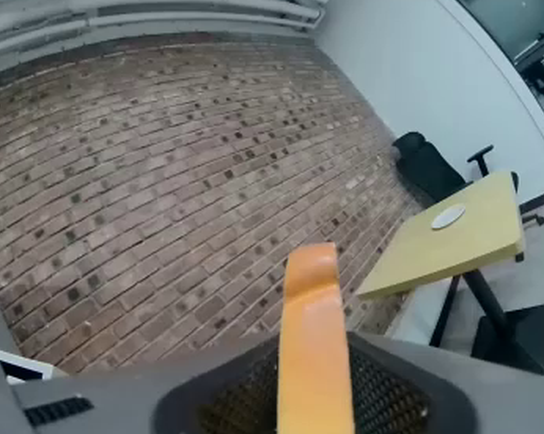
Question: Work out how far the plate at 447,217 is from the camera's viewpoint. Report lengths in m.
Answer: 0.78 metres

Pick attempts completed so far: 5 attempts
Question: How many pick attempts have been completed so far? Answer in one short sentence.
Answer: 5 attempts have been completed so far.

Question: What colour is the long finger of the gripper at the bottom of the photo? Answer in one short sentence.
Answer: The gripper finger is orange.

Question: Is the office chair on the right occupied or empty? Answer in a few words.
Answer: It is empty.

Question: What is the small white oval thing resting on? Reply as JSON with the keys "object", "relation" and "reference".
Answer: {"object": "white oval thing", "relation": "on", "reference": "table"}

